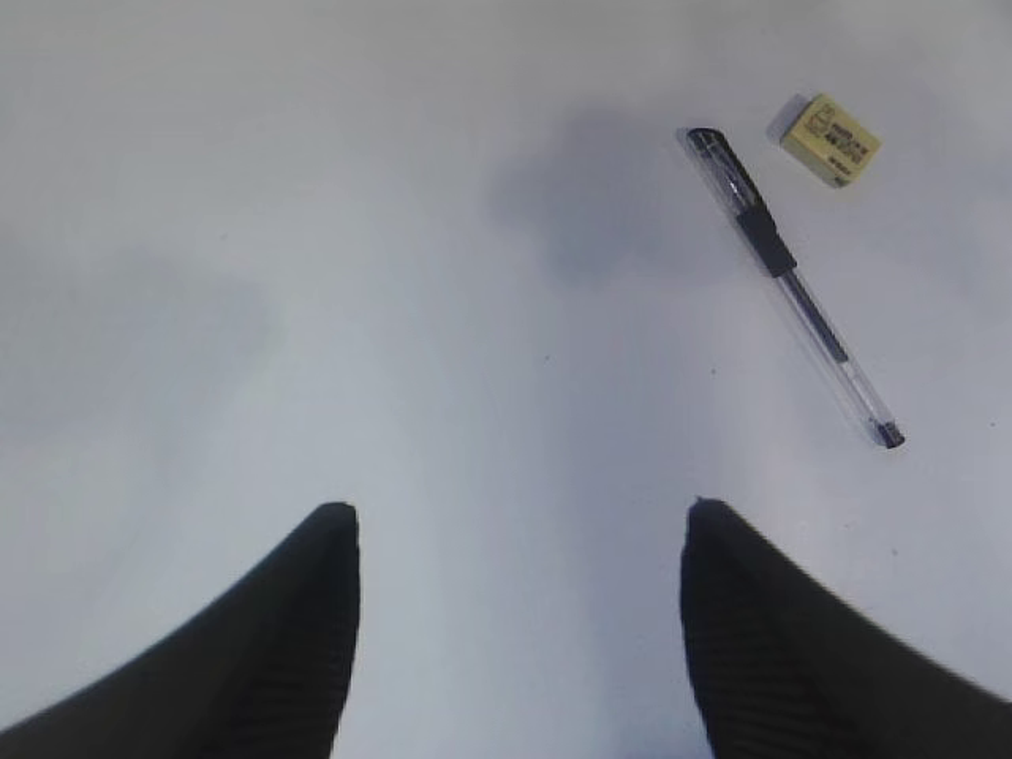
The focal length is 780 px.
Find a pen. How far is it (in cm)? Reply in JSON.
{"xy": [725, 173], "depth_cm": 31.2}
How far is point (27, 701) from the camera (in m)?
0.289
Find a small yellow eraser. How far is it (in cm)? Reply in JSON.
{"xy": [827, 138], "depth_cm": 31.0}
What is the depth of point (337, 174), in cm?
30.5
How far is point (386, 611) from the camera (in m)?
0.300
